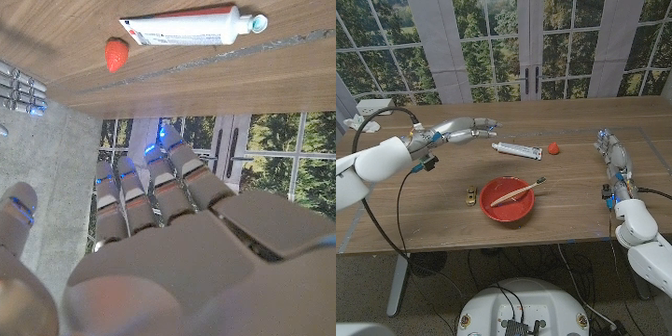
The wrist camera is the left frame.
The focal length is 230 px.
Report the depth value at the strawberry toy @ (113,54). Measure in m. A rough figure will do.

0.40 m

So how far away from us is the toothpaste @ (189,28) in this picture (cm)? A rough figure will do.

29 cm

